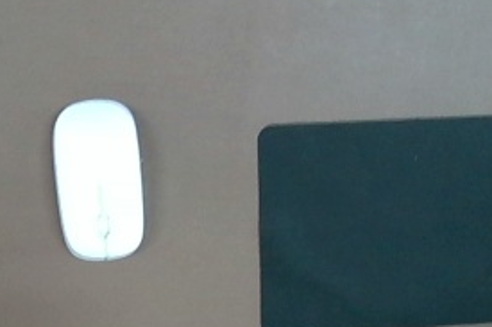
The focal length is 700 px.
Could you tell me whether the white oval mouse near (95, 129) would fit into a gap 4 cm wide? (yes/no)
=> no
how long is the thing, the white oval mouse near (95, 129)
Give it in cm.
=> ~11.5 cm
